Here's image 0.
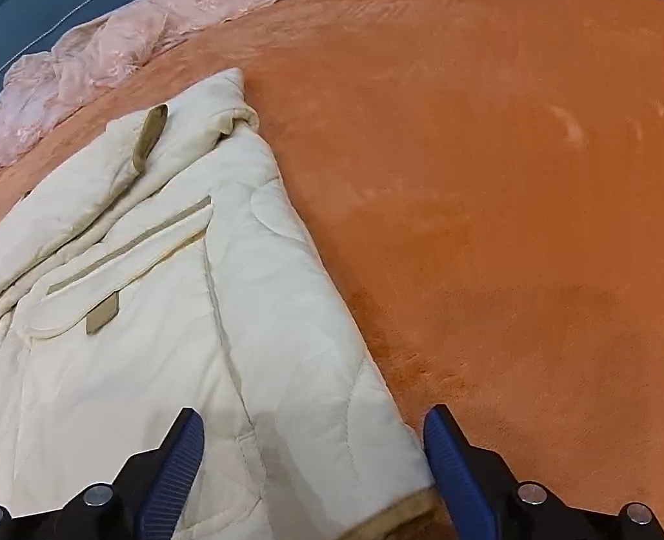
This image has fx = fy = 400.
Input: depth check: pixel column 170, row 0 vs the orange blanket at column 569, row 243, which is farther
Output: pixel column 170, row 0
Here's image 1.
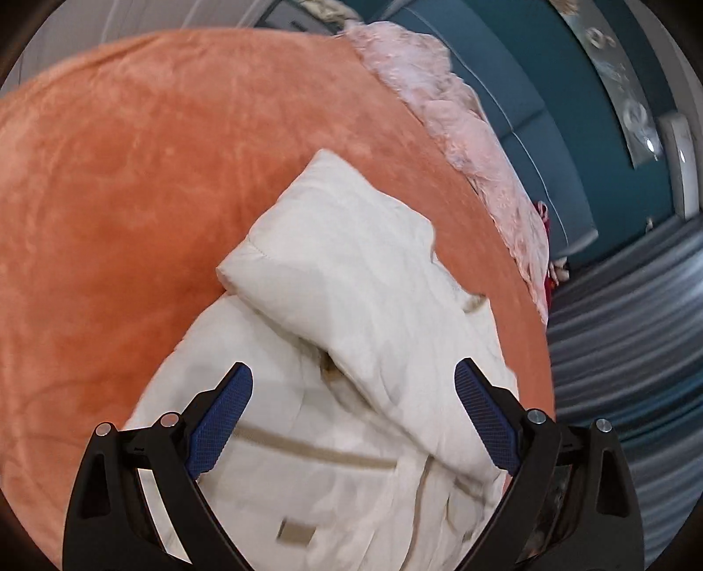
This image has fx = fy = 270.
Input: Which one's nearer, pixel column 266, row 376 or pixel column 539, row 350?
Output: pixel column 266, row 376
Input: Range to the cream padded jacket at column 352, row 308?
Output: 193 mm
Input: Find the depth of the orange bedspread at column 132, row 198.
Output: 141 mm
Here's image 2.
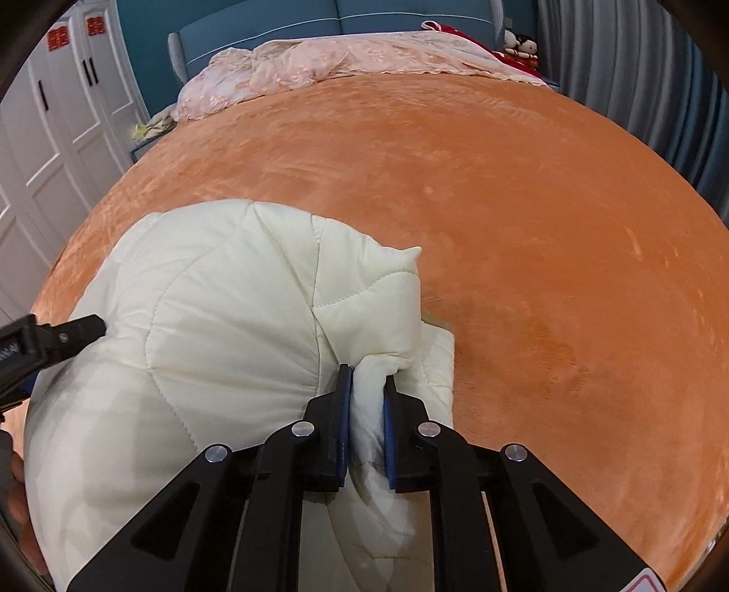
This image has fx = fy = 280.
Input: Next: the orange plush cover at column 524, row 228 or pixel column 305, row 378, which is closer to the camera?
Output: pixel column 305, row 378
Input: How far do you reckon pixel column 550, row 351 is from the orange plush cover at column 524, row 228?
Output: 122 mm
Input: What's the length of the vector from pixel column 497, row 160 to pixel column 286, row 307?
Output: 327 mm
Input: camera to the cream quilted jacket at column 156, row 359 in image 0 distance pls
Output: 158 mm
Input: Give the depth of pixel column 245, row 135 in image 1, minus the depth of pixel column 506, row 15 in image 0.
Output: -170 mm
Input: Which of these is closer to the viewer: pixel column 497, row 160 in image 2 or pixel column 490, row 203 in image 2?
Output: pixel column 490, row 203 in image 2
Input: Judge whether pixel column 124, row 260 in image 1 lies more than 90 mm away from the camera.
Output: yes
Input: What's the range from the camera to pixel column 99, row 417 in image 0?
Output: 148 mm
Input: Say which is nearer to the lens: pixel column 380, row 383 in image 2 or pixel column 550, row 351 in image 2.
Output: pixel column 380, row 383 in image 2
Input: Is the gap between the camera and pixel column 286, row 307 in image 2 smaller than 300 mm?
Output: yes
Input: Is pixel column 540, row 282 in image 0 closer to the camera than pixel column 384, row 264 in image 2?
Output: no
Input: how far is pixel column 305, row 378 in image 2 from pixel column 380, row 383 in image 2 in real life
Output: 38 mm
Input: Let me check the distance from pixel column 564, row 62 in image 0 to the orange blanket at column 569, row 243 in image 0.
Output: 242 mm
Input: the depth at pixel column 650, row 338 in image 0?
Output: 121 mm
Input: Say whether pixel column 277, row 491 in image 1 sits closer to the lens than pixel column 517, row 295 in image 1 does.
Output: yes
